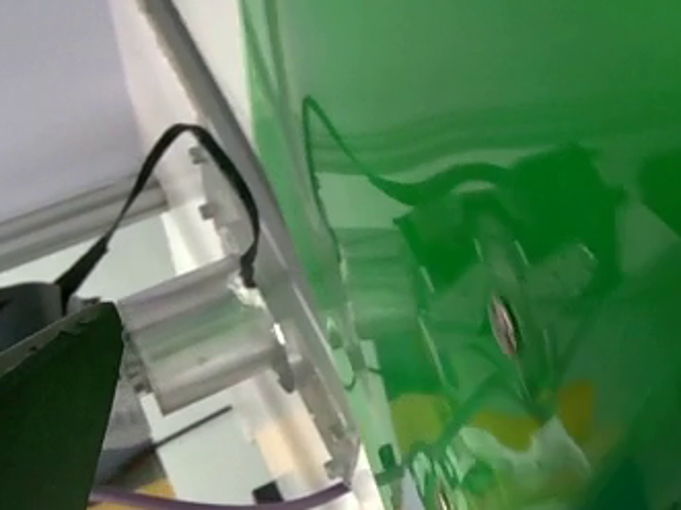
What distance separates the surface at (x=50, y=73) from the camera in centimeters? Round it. 63
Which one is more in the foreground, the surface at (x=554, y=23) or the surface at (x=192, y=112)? surface at (x=554, y=23)
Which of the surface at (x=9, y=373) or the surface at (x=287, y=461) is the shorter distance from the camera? surface at (x=9, y=373)
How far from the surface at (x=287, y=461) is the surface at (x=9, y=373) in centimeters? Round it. 58
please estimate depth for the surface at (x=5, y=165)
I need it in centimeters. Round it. 70
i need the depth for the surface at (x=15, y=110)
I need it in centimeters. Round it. 65
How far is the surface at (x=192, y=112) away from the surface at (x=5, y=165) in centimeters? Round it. 32
